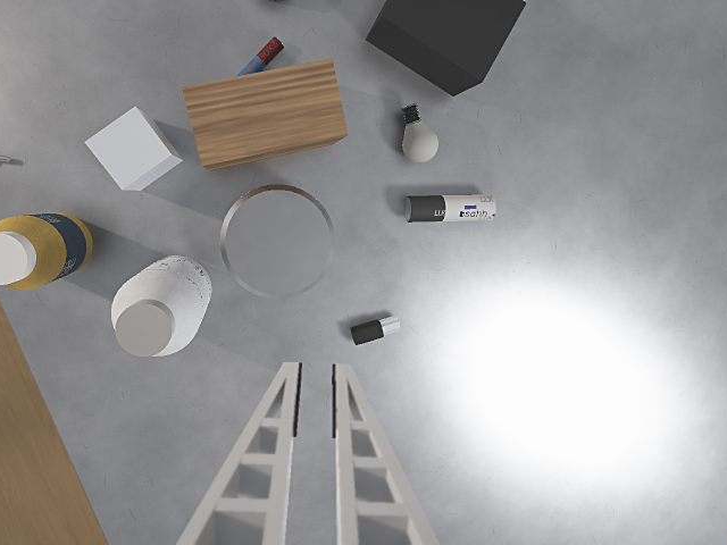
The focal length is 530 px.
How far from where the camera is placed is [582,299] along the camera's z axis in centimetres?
47.8

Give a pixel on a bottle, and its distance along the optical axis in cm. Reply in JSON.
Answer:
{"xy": [161, 307], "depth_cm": 28.6}

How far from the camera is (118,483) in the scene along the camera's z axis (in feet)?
1.369

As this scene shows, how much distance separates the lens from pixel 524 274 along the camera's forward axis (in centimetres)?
46.4

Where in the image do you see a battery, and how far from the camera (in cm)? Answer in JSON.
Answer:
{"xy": [449, 208], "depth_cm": 41.9}

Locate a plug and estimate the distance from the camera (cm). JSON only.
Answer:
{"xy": [374, 329], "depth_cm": 43.0}

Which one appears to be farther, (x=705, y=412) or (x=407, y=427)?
(x=705, y=412)

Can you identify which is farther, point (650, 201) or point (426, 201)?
point (650, 201)

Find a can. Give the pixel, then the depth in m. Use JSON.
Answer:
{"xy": [277, 241], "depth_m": 0.381}

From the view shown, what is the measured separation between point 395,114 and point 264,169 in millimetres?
114

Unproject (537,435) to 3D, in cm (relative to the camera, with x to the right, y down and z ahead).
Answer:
(15.8, 14.8, 49.0)

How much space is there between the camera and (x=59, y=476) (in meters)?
1.107

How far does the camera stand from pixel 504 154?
0.444 metres

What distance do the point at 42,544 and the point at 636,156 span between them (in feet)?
4.411

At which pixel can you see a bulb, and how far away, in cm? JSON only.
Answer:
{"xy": [418, 136], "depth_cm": 40.1}

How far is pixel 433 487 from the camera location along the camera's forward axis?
1.562 ft

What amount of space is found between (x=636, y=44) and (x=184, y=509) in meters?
0.541

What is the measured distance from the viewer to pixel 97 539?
1.144 meters

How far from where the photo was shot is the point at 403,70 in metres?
0.417

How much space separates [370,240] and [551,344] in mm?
190

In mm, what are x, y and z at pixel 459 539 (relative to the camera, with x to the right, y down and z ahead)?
(87, 245, 489)

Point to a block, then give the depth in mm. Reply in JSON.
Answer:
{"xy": [266, 114], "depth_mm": 336}

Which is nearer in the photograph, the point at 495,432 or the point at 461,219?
the point at 461,219
